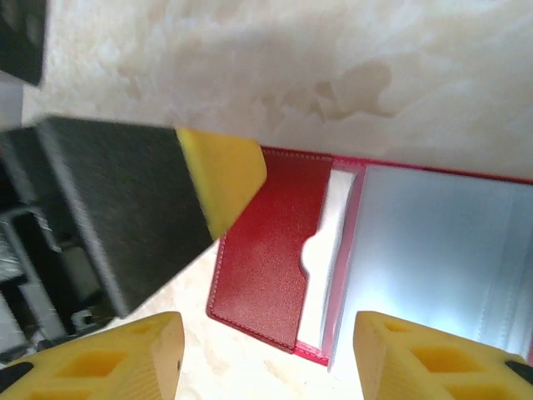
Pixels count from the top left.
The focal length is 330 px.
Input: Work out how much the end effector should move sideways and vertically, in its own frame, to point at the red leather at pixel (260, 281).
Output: It's 4 millimetres left and 44 millimetres down in the gripper's frame.
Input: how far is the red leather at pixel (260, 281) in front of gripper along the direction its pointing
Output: Estimated 74 millimetres.
